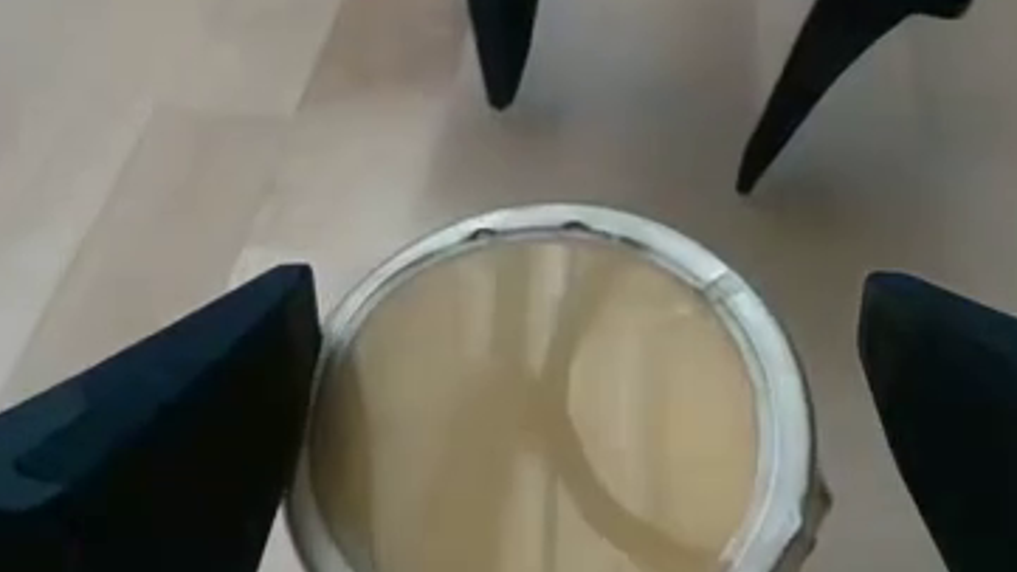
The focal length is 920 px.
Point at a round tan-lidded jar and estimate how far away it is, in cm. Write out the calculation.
Pixel: (559, 491)
Opposite edges: (308, 428), (809, 428)
Size in pixels = 809 − 308 = 501 px
Physical size ≈ 5.4 cm
Depth = focal length × physical size ÷ size in pixels = 920 × 5.4 ÷ 501 = 9.9 cm
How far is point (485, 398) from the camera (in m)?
0.10
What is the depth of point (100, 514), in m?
0.06
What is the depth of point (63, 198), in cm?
27.4
